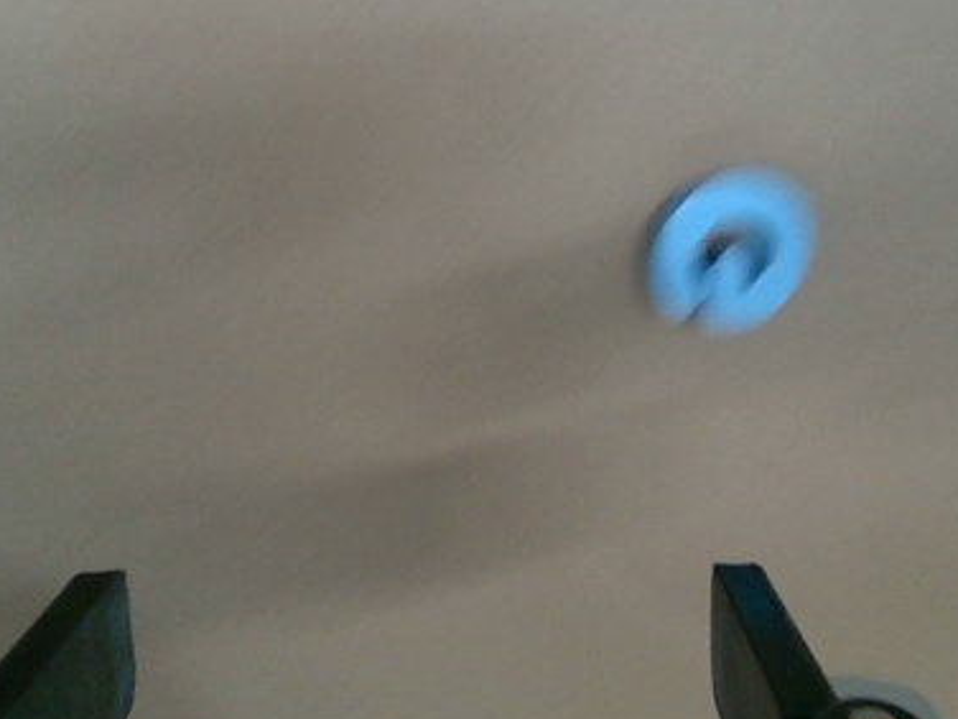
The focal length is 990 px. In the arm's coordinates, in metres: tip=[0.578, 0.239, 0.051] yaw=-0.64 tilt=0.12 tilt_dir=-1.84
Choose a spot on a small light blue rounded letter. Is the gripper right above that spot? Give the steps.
Small light blue rounded letter: at (732, 253)
Going straight down, the gripper lands at: (424, 435)
Offset right in the picture ≈ 0.066 m
Offset up in the picture ≈ 0.042 m
Picture right, in the arm's axes = (cos(yaw), sin(yaw)) = (cos(-0.64), sin(-0.64)) = (0.802, -0.597)
Picture up, in the arm's axes = (-sin(yaw), cos(yaw)) = (0.597, 0.802)
Move = offset right × picture right + offset up × picture up = 0.066 × (0.802, -0.597) + 0.042 × (0.597, 0.802) = (0.078, -0.006) m
New position = tip + move = (0.578, 0.239) + (0.078, -0.006) = (0.656, 0.233) m
Distance to move = √(0.078² + (-0.006)²) = 0.078 m
Lined up (within 0.02 m)? 0.078 ≥ 0.02, so no
